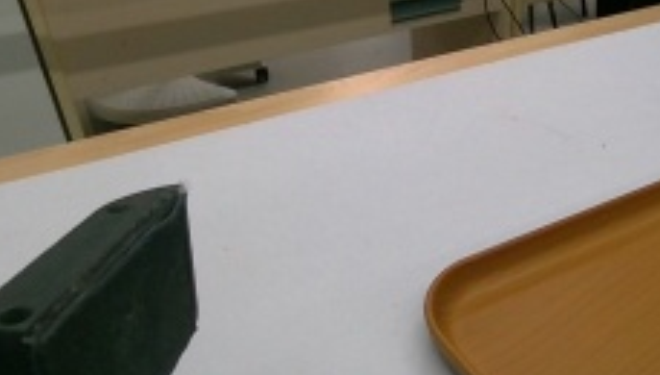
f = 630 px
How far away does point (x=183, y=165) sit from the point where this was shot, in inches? 15.1 in
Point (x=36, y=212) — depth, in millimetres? 354 mm
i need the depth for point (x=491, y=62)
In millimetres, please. 535 mm
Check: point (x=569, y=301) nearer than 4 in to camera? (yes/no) no
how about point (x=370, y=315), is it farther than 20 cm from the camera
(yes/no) yes
